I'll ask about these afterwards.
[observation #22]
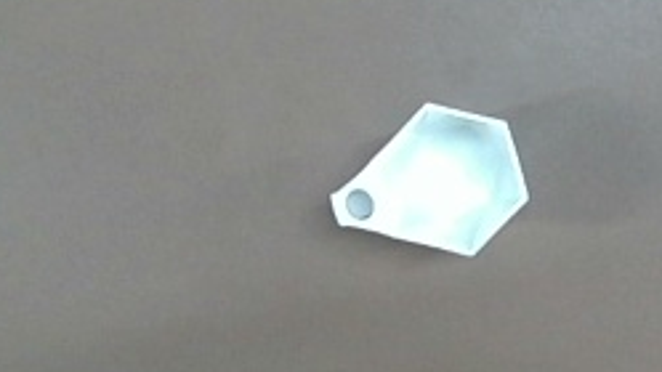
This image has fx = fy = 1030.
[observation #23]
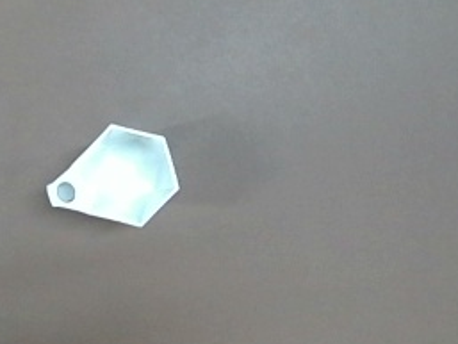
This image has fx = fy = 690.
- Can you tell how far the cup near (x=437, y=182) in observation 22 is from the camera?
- 63.0 cm
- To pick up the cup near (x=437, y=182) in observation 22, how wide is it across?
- 9.9 cm
